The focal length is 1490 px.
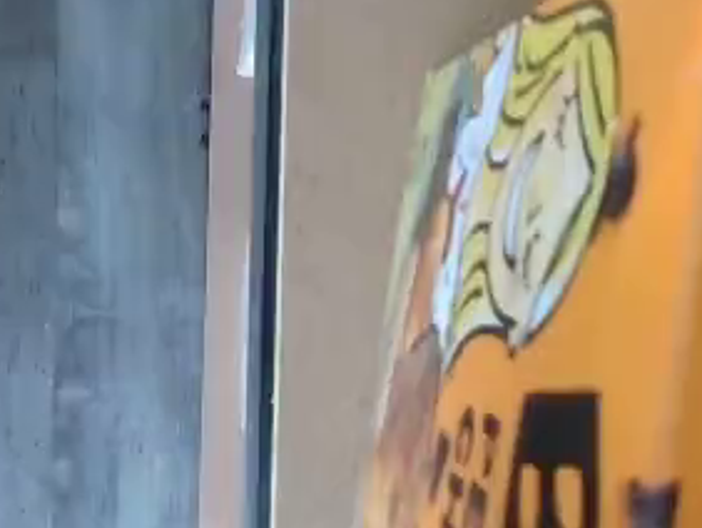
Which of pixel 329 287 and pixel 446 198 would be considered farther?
pixel 329 287

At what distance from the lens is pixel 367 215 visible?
0.256 meters

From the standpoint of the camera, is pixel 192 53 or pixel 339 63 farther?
pixel 192 53

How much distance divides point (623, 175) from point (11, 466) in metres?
0.884

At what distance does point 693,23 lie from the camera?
11.3 cm

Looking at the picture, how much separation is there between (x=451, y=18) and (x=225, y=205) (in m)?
0.664

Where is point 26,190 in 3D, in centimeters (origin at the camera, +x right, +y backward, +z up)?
(-20.8, -96.5, 4.7)

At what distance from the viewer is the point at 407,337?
21.5 centimetres

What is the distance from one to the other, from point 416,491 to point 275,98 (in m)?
0.105

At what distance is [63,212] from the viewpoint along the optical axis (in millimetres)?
969

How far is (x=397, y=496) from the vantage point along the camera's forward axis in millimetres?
196

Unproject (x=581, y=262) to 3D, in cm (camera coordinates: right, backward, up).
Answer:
(2.0, -13.0, 0.0)

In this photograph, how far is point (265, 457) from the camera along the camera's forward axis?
268mm

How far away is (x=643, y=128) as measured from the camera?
12.1 centimetres

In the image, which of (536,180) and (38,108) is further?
(38,108)

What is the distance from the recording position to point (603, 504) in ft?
0.375

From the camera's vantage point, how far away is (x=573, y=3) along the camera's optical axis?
156 millimetres

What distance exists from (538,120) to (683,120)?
48 millimetres

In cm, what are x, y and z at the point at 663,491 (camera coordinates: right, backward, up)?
(2.2, -10.8, -1.6)

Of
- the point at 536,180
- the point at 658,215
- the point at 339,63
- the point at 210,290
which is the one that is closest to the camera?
the point at 658,215

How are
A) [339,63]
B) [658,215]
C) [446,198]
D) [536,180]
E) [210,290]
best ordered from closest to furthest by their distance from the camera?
[658,215] → [536,180] → [446,198] → [339,63] → [210,290]

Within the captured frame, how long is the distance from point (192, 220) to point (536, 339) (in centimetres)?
85.0

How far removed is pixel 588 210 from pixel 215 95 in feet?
2.617
